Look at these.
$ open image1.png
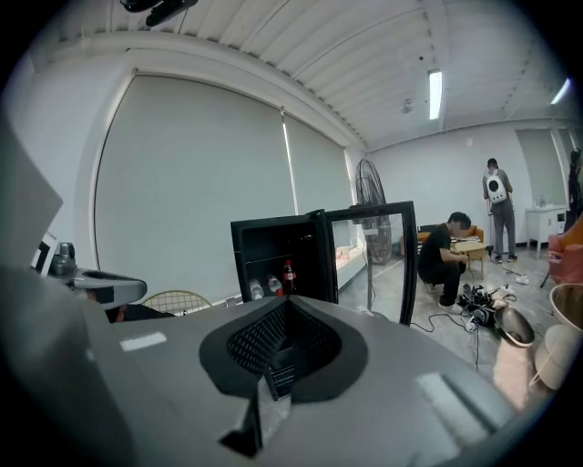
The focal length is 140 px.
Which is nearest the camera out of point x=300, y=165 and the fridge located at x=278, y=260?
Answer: fridge located at x=278, y=260
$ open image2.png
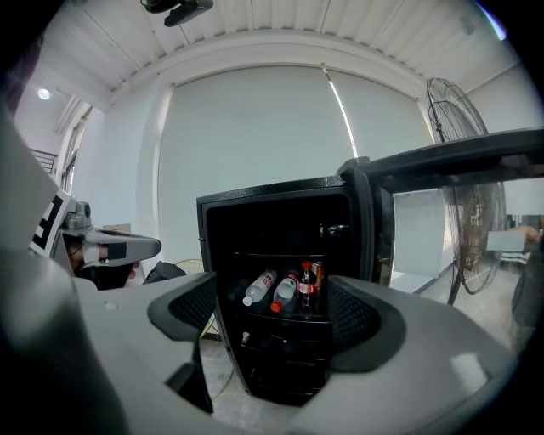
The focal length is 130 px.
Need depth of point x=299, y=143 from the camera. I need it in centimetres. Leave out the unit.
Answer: 89.8
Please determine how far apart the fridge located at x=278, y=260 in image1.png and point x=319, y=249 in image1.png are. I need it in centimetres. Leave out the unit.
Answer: 35.1
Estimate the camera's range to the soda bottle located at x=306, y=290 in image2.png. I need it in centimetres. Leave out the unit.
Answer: 34.9
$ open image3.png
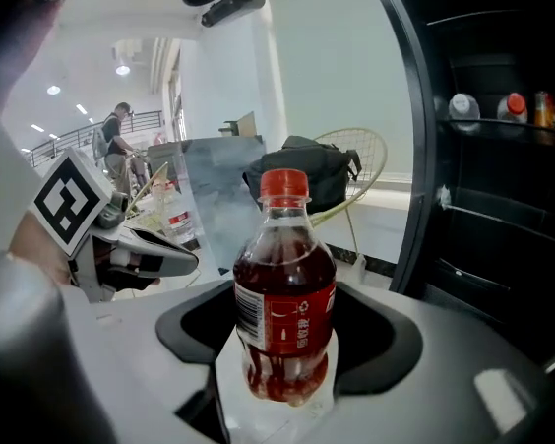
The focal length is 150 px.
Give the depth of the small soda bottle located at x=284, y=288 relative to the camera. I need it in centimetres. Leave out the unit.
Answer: 7.6
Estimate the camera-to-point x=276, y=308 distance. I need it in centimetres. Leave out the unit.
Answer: 7.6
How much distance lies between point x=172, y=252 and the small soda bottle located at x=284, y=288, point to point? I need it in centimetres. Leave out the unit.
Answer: 15.4
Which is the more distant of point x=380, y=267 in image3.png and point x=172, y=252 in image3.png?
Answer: point x=380, y=267 in image3.png
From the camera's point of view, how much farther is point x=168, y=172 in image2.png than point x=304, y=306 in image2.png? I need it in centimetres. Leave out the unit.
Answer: 58.5
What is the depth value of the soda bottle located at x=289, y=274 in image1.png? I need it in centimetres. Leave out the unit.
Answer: 68.7
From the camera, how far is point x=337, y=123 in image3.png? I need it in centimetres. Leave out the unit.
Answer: 73.3
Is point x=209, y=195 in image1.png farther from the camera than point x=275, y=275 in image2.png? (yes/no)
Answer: yes
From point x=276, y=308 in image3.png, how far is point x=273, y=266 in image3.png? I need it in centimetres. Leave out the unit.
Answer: 2.4
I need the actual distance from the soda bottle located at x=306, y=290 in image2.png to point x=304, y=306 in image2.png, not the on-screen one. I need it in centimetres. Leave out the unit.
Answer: 7.1
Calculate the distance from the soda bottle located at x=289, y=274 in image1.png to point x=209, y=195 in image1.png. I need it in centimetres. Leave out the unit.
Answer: 81.5
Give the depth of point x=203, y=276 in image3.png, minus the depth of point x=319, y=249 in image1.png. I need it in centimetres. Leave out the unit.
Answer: 36.2
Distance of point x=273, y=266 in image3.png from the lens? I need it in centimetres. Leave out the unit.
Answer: 8.1
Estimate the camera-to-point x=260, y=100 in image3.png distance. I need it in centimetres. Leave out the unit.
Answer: 81.0
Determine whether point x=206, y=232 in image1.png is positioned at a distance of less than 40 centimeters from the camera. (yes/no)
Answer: no
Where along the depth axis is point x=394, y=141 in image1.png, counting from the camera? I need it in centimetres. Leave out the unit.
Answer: 233.4
